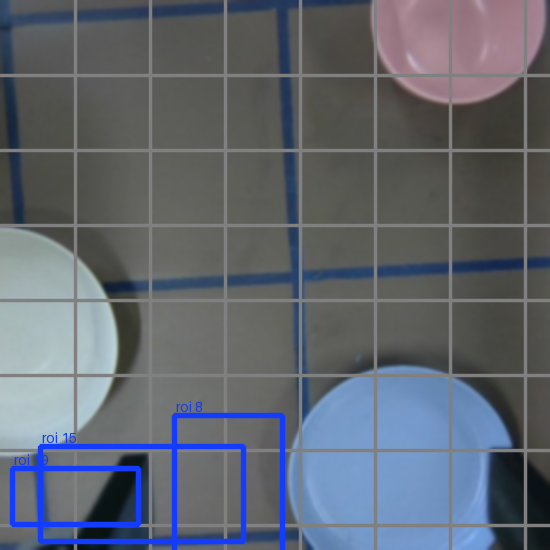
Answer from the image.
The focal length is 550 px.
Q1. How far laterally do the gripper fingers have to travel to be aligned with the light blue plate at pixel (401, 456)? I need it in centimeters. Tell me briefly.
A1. Best guess: 10.1 cm right.

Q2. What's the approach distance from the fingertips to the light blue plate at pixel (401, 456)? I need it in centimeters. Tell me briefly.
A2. Around 33.2 cm forward.

